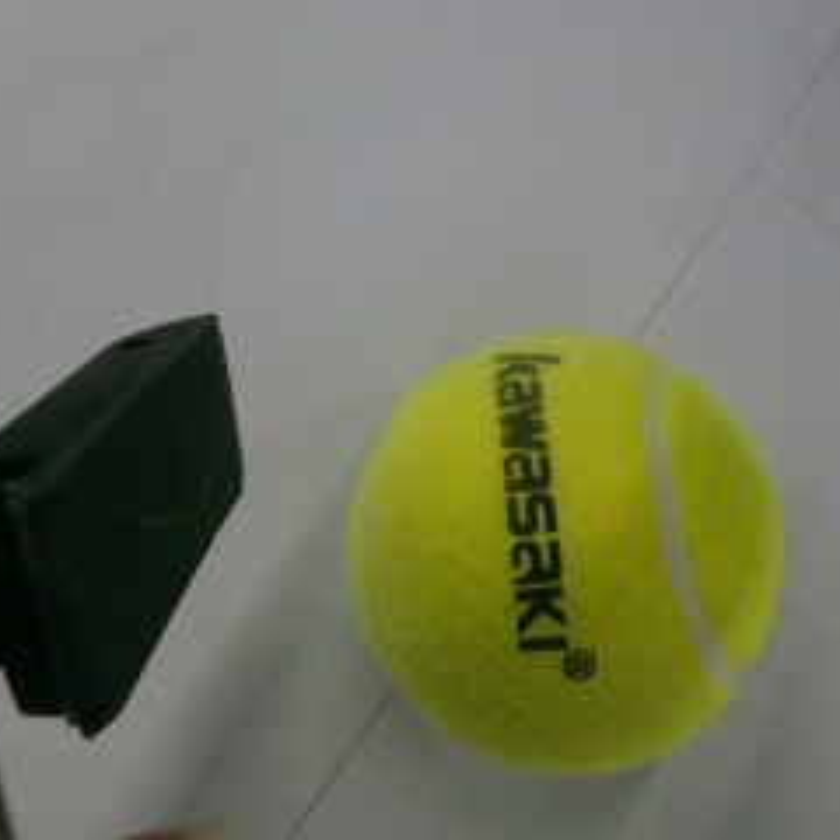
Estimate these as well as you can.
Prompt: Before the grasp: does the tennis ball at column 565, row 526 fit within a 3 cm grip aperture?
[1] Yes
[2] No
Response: 2

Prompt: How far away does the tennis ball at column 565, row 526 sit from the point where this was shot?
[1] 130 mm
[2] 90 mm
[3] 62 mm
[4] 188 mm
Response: 2

